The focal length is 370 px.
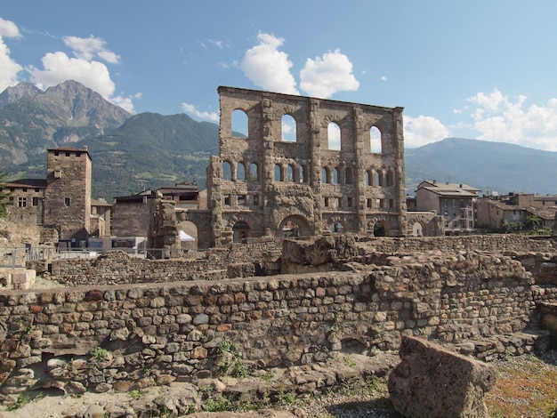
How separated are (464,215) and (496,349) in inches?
2830

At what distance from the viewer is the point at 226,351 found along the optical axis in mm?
5336

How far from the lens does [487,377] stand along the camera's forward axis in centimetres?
437

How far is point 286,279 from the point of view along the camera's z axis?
5.83m

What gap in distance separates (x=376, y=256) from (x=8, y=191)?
56.1m

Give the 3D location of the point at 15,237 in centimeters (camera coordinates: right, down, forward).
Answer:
(-1989, 219, 2764)

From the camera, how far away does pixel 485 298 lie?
289 inches

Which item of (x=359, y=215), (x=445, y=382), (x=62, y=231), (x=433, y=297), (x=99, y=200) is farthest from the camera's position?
(x=99, y=200)

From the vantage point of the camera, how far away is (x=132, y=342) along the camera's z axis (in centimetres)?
503

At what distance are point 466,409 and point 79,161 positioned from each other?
2307 inches

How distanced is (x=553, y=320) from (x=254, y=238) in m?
15.5

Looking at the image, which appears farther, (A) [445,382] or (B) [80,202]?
(B) [80,202]

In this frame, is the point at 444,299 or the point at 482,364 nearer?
the point at 482,364

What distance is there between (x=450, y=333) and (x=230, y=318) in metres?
4.22

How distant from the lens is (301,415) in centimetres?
479

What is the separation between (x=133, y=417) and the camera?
14.8ft

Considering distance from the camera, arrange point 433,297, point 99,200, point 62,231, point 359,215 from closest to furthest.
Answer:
point 433,297
point 359,215
point 62,231
point 99,200

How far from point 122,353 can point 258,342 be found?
6.27ft

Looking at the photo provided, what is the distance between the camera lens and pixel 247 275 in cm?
1199

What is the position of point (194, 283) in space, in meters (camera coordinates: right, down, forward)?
(-1.28, 1.13, 5.55)

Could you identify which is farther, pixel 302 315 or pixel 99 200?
pixel 99 200

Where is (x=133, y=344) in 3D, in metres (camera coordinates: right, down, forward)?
(-1.99, 1.87, 5.03)

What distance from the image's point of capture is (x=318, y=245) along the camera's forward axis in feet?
31.3
